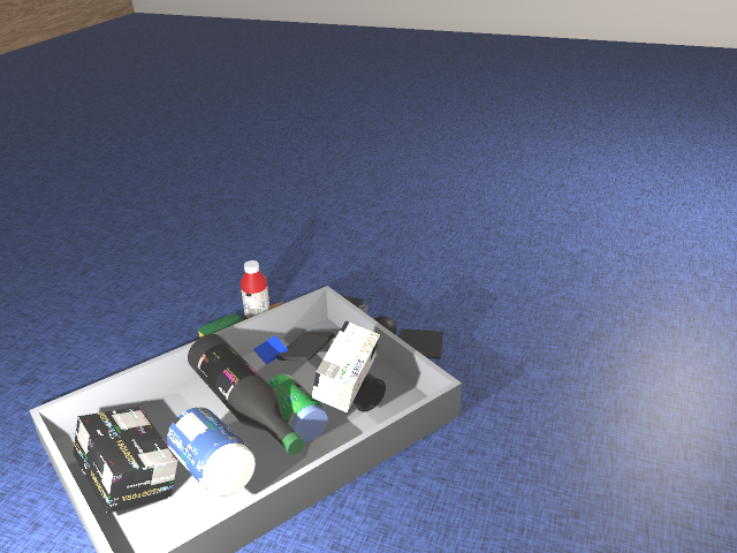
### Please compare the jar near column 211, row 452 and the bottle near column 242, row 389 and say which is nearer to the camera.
The jar.

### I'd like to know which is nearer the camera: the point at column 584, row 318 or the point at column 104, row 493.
The point at column 104, row 493.

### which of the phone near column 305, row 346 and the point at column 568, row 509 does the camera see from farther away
The phone near column 305, row 346.

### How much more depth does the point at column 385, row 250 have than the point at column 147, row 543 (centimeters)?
72.0 centimeters.

